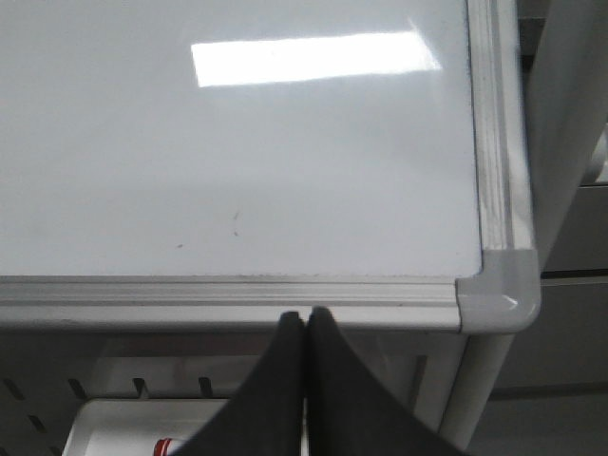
camera range to pixel (218, 28):
204 mm.
dist pixel (218, 28) to pixel (514, 24):
126 mm.
pixel (199, 179) depth:
192 mm.
Distance (pixel (232, 195), pixel (185, 187)):
19 mm.
pixel (185, 187) distance to camera:
191 mm.
